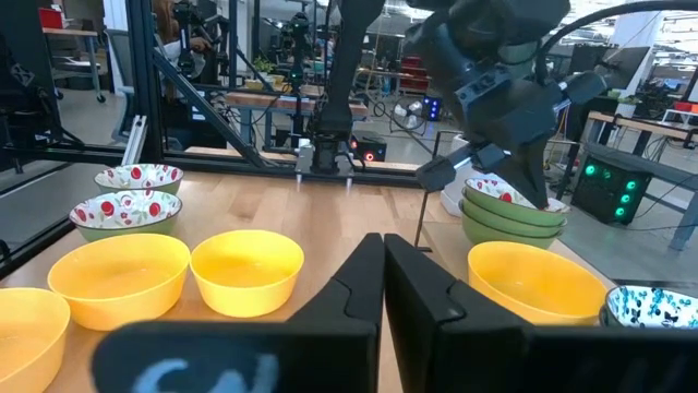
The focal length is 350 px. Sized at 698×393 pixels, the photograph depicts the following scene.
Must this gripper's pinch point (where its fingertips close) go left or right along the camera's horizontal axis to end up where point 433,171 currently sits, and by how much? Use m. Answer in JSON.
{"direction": "right", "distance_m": 0.072}

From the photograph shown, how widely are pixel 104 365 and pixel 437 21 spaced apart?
13.68 inches

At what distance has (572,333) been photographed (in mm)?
34

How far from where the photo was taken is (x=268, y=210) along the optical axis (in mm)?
655

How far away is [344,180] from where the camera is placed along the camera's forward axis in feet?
2.684

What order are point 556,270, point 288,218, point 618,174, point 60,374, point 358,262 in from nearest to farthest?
point 358,262 < point 60,374 < point 556,270 < point 288,218 < point 618,174

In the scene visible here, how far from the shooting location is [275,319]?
14.20 inches

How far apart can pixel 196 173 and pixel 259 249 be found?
0.435 metres

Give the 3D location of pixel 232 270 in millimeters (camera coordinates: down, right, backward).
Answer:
(95, -144, -447)

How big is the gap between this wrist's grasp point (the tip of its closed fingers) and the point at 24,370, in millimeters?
269

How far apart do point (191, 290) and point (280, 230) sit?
0.201m

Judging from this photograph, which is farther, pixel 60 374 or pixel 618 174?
pixel 618 174

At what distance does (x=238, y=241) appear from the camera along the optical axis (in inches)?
18.00

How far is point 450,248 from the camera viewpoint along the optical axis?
1.601 feet

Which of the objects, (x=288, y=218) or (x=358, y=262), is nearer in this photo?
(x=358, y=262)

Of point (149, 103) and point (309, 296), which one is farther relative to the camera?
point (149, 103)

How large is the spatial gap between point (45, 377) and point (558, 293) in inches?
17.66

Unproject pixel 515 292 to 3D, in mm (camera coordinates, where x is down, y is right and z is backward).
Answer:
(103, 179, -373)

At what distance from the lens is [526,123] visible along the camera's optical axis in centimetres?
29.3

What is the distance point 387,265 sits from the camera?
8.6 centimetres

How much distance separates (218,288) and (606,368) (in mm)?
346

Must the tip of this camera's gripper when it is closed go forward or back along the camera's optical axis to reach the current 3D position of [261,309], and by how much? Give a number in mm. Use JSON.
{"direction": "forward", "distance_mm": 245}

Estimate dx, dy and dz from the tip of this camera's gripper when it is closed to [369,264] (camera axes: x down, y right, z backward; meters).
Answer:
(-0.003, -0.005, 0.029)

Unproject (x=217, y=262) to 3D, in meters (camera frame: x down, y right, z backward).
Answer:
(0.083, -0.160, -0.436)

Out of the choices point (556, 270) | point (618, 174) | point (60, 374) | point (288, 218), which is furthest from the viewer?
point (618, 174)

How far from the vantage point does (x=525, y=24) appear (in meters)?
0.264

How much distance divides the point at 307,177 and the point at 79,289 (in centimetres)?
50.7
